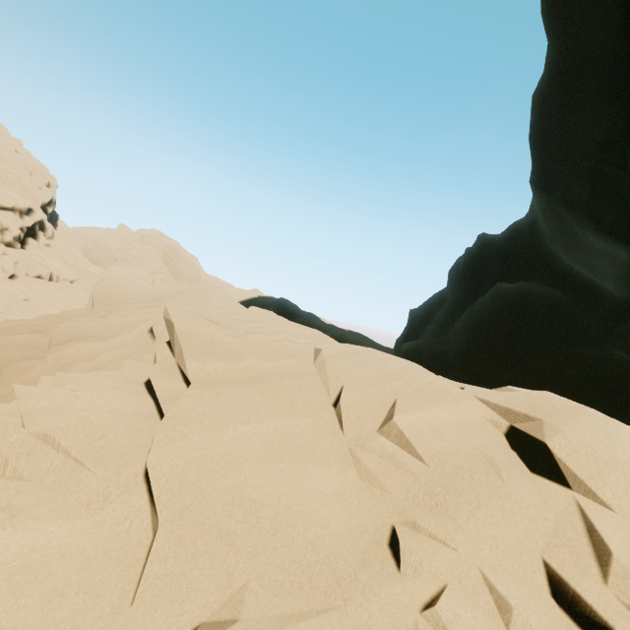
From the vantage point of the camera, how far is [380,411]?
12.2 feet

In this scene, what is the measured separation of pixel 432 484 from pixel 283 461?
1.36 m

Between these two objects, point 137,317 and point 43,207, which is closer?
point 137,317

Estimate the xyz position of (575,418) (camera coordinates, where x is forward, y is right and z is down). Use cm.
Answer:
(328, 271, 108)

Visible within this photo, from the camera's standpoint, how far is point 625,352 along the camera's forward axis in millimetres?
9516

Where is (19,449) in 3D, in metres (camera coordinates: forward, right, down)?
(2.71, -2.55, 1.16)

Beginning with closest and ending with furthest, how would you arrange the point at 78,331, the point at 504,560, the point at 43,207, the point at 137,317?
the point at 504,560, the point at 78,331, the point at 137,317, the point at 43,207

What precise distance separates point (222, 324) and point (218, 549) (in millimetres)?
3138

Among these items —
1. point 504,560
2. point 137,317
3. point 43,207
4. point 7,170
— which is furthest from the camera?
point 43,207

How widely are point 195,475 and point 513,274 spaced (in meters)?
15.5

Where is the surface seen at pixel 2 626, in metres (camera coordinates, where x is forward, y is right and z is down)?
(1.92, -1.90, 1.90)

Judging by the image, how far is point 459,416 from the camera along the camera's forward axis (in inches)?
144

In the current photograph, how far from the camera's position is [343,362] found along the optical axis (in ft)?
14.7

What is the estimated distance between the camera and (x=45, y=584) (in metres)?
2.16

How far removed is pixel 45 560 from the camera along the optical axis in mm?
2250

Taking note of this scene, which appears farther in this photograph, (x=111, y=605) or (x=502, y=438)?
(x=502, y=438)

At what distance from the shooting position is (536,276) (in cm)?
1262

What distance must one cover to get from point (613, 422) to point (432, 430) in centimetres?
193

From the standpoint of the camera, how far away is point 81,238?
50.6m

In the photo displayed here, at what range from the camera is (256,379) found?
13.0ft

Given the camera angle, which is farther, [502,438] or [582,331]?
[582,331]

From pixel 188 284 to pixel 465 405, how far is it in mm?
63985

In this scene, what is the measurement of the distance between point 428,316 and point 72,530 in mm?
21869
